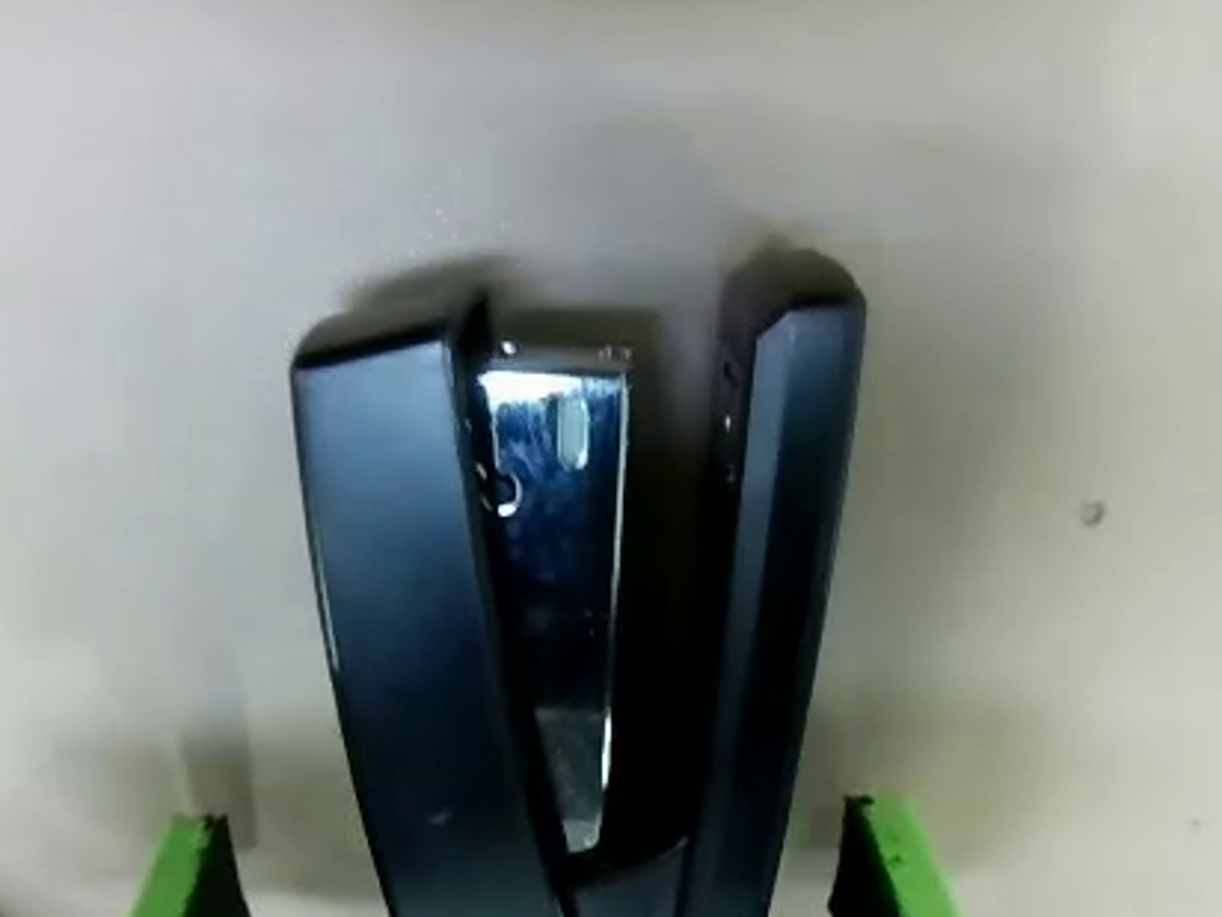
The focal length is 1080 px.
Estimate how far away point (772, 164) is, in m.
0.114
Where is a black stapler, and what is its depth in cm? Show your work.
Pixel: (570, 755)
Opposite edges: (331, 660), (801, 724)
Size in pixels = √((801 - 331)² + (724 - 660)²) = 474 px
Real size ≈ 4.9 cm
Depth = focal length · real size / size in pixels = 1080 · 4.9 / 474 = 11.2 cm
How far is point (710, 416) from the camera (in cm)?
12.5
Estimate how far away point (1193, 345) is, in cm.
11.7
